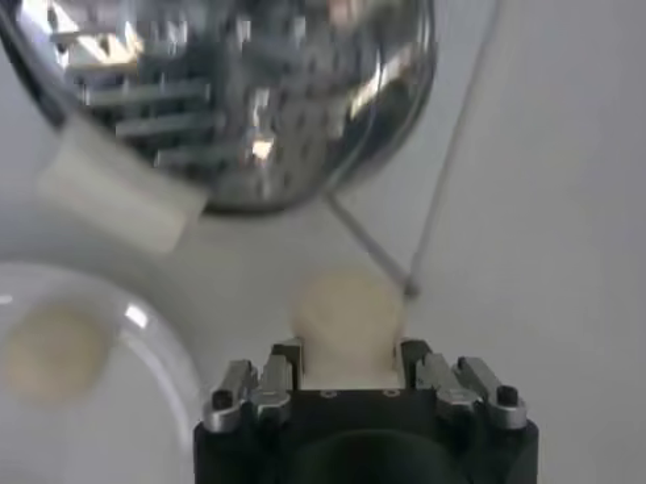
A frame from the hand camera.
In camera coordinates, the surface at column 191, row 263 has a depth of 45.4 cm.
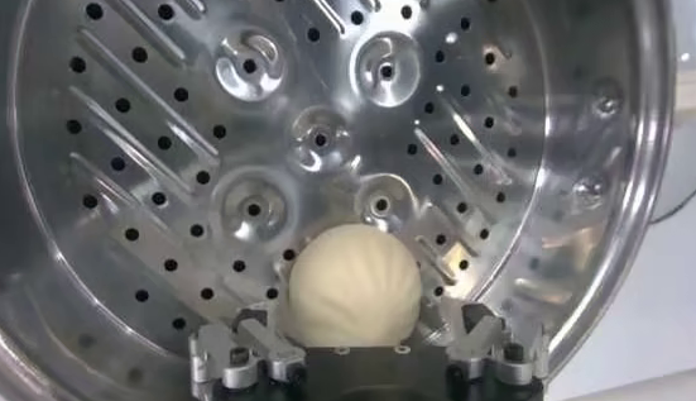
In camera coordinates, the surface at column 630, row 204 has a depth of 20.3 cm.
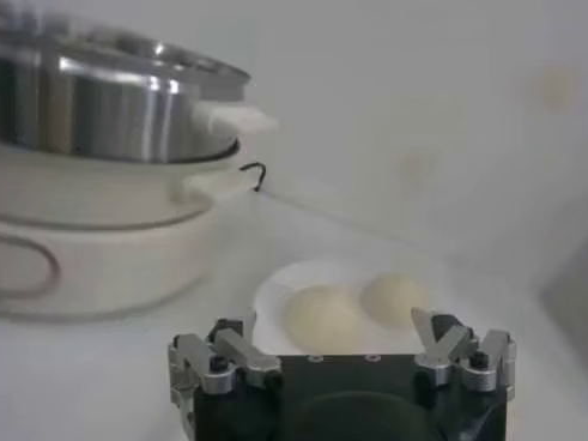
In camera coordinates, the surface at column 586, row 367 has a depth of 57.9 cm.
